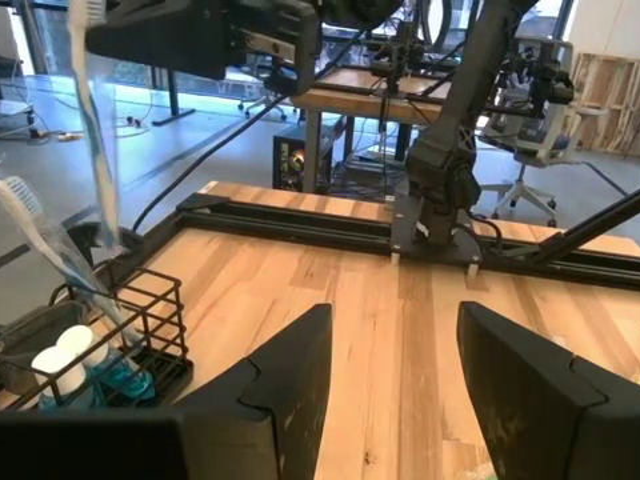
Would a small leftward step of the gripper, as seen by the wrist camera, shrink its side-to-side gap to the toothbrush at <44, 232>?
yes
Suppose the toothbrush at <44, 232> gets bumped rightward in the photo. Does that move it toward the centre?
yes
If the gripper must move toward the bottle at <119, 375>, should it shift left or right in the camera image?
left
